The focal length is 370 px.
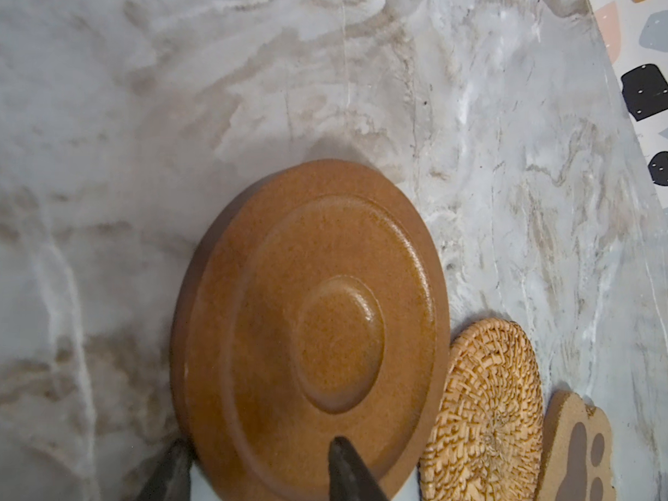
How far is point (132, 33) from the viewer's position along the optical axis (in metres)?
0.085

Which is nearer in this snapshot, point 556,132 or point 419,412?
point 419,412

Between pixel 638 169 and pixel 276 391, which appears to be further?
pixel 638 169

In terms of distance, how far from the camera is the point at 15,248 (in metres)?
0.067

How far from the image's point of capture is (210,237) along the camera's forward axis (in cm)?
9.4

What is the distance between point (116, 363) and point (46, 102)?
0.194 feet

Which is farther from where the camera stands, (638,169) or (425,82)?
(638,169)

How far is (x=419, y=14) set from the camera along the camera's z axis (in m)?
0.172

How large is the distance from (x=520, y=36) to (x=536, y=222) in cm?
10.0

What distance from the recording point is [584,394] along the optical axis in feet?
0.962

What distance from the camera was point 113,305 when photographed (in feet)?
0.264

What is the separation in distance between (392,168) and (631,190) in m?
0.320

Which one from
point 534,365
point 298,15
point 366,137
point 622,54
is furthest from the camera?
point 622,54

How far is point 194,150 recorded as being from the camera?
0.096 meters

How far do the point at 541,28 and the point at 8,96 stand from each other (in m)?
0.287

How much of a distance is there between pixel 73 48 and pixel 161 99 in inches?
0.86

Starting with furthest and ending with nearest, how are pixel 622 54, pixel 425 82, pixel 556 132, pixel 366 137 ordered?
pixel 622 54
pixel 556 132
pixel 425 82
pixel 366 137

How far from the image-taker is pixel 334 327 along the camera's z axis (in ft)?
0.388

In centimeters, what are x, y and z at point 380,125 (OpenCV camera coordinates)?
(1.6, -4.5, 15.2)

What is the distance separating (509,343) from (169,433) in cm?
17.2

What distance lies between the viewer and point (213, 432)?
88mm

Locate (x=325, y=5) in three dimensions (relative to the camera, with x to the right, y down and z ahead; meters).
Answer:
(-0.005, -0.081, 0.133)

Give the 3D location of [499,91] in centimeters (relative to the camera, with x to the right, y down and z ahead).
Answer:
(8.4, -7.9, 22.0)
